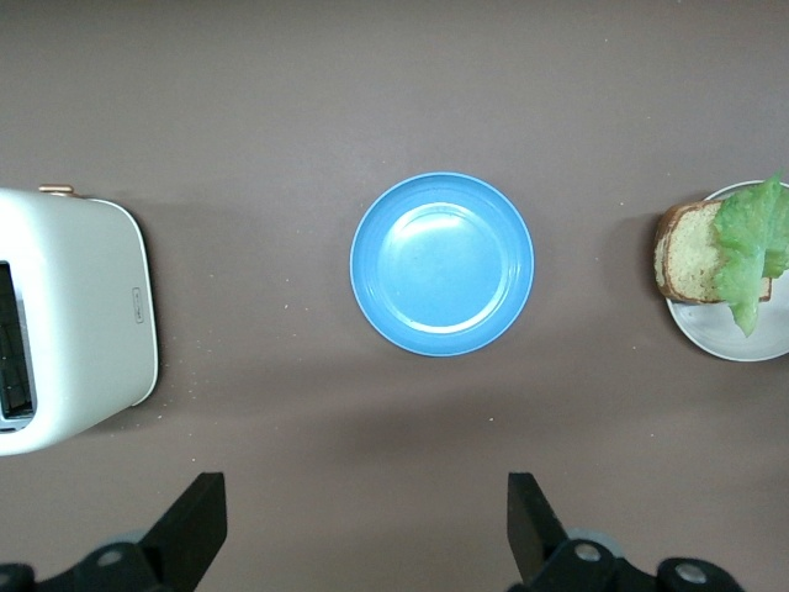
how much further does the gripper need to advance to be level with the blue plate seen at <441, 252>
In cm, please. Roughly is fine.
37 cm
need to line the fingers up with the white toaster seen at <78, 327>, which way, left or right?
Left
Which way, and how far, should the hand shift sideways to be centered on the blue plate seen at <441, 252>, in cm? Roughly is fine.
Right 6 cm
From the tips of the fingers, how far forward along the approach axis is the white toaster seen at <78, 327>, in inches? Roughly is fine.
10 in
